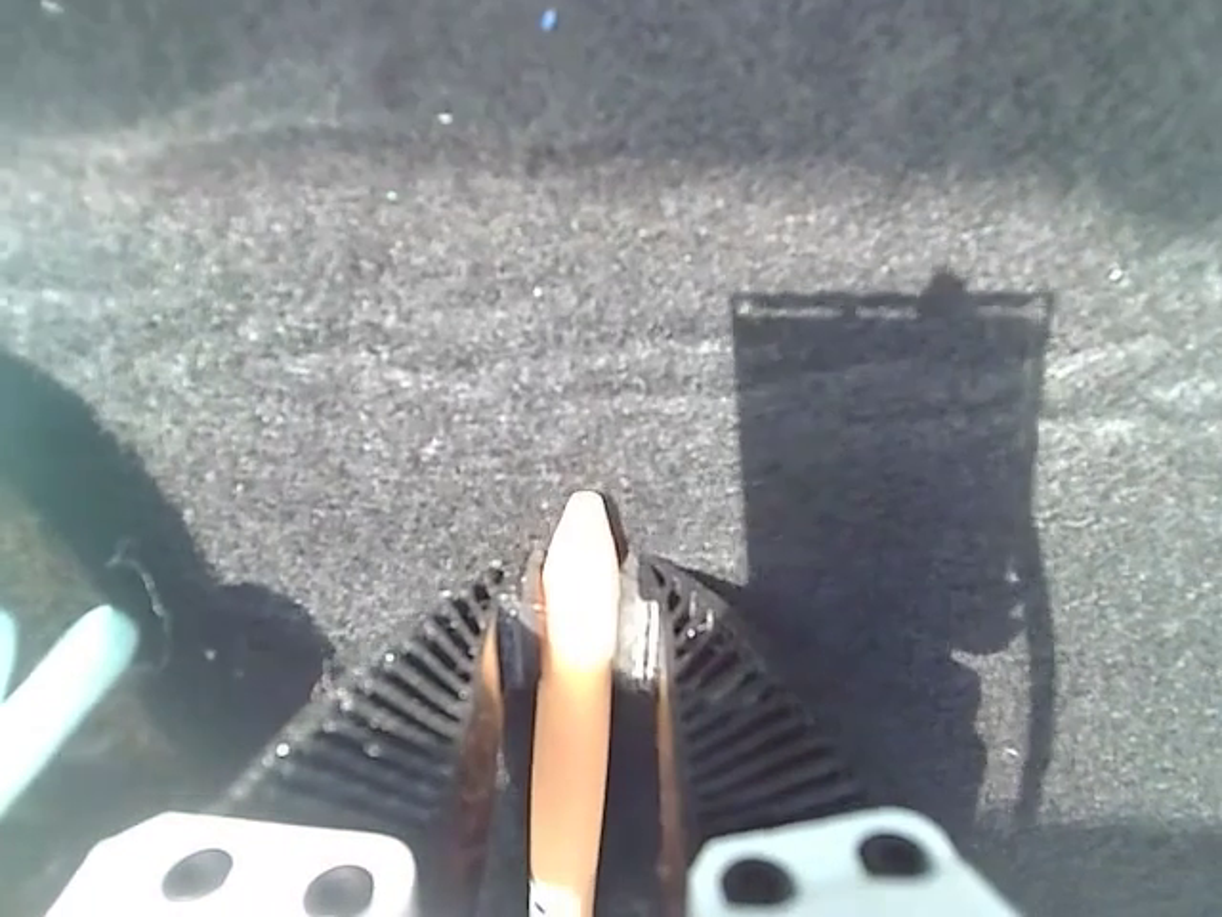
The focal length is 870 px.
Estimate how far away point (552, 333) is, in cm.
10.3
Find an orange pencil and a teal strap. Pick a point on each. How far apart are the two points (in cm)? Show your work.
Orange pencil: pixel (577, 652), depth ≈ 11.9 cm
Teal strap: pixel (58, 698), depth ≈ 11.0 cm
Gap across the image ≈ 6.6 cm
Depth gap = 11.9 - 11.0 = 0.9 cm
Total distance = sqrt(gap across the image^2 + depth gap^2) = sqrt(6.6^2 + 0.9^2) = 6.7 cm
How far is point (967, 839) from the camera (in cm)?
13.8
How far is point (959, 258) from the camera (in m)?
0.098
